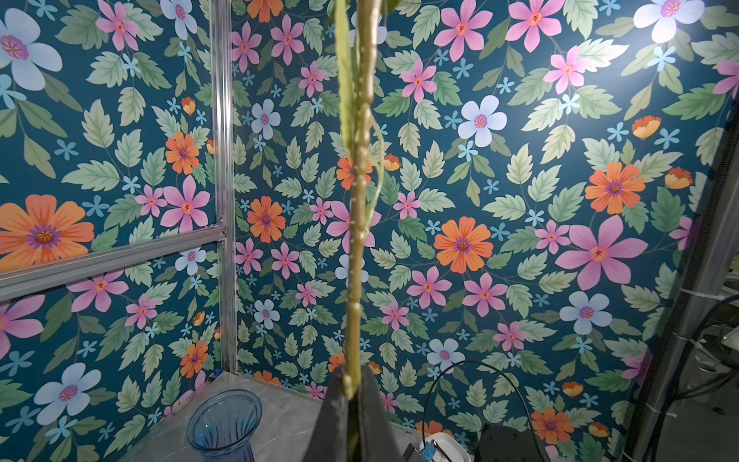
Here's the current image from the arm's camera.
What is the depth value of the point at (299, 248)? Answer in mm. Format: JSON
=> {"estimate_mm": 700}
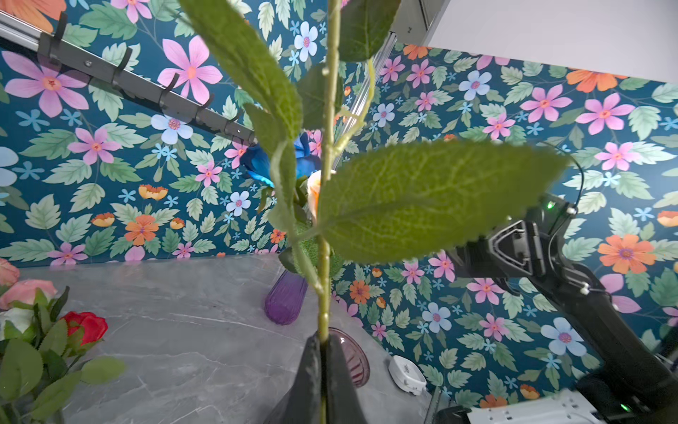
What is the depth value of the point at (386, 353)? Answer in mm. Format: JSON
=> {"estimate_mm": 810}
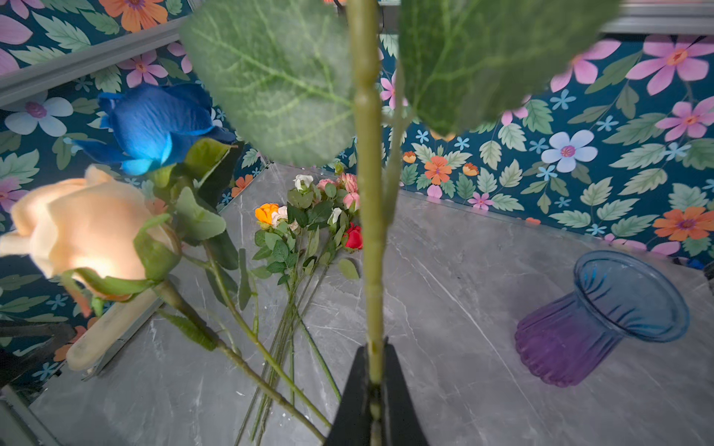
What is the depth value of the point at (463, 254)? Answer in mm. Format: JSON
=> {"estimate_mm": 574}
